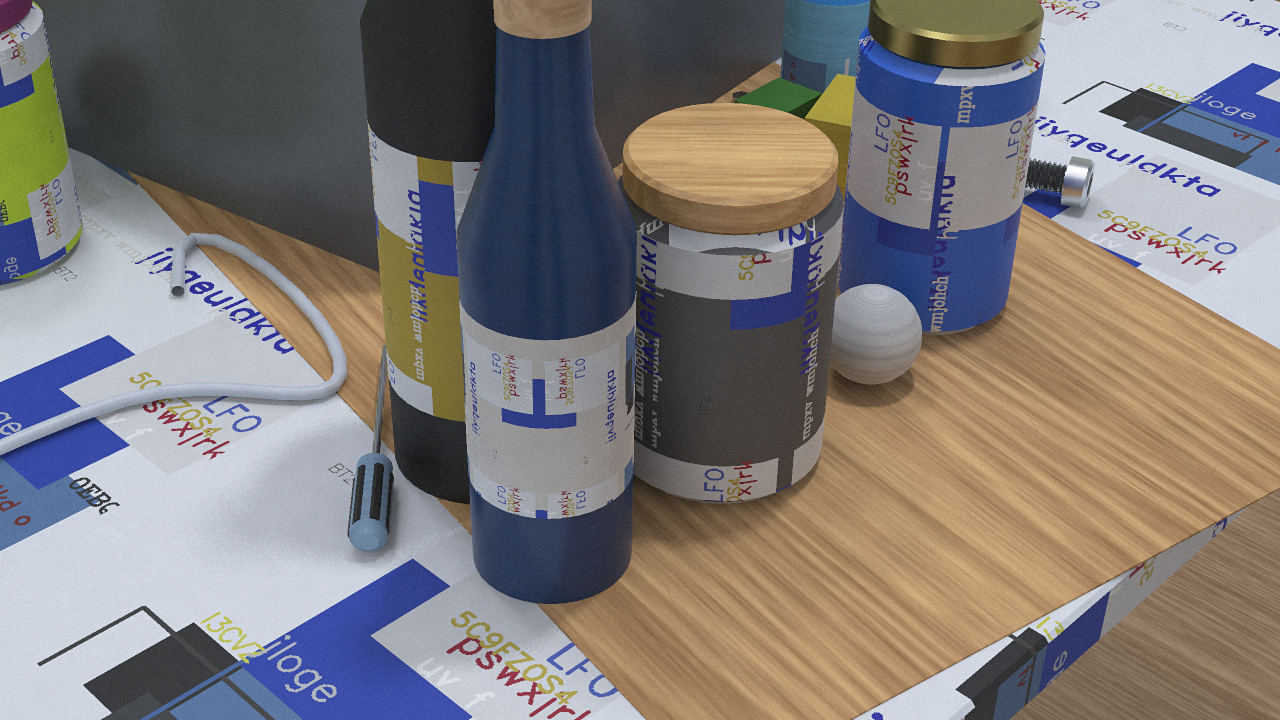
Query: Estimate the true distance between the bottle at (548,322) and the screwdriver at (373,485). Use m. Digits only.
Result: 0.137
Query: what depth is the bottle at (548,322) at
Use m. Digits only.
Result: 0.568
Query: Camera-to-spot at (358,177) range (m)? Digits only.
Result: 0.802
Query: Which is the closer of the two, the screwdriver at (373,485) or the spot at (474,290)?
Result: spot at (474,290)
